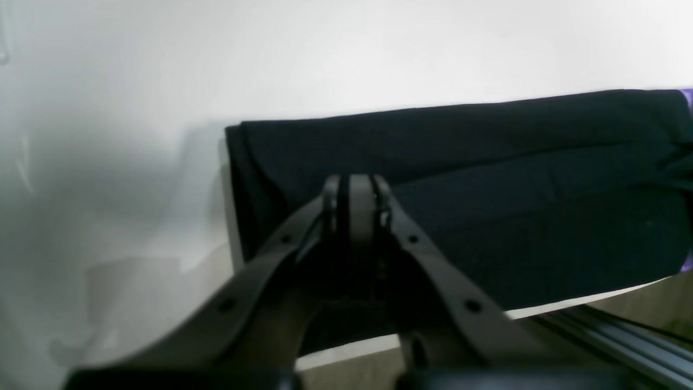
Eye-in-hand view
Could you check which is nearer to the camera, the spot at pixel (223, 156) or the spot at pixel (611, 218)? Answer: spot at pixel (223, 156)
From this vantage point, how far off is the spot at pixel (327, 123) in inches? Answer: 8.3
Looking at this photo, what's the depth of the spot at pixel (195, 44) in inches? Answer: 7.2
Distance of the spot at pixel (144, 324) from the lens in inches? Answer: 7.6
